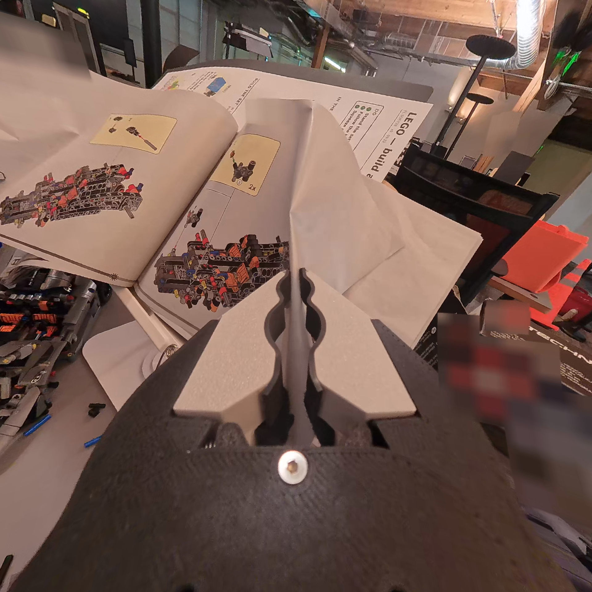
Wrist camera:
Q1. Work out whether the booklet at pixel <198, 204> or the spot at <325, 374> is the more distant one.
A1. the booklet at pixel <198, 204>

